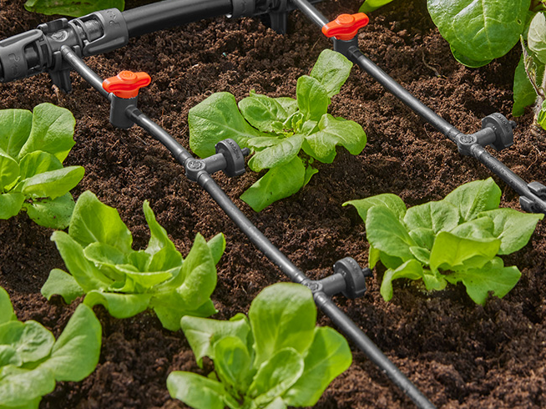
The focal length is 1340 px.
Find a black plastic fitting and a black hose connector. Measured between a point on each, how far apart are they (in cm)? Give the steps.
Black plastic fitting: pixel (56, 38), depth ≈ 106.4 cm
Black hose connector: pixel (344, 280), depth ≈ 91.5 cm
Gap across the image ≈ 28.1 cm
Depth gap = 106.4 − 91.5 = 14.9 cm
Distance = √(gap across the image² + depth gap²) = √(28.1² + 14.9²) = 31.8 cm
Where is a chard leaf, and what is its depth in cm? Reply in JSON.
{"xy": [482, 12], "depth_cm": 102.7}
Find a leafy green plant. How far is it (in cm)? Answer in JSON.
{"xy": [447, 239], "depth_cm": 87.7}
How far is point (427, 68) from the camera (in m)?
1.131
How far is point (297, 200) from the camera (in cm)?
100.1
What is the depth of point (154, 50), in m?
1.145
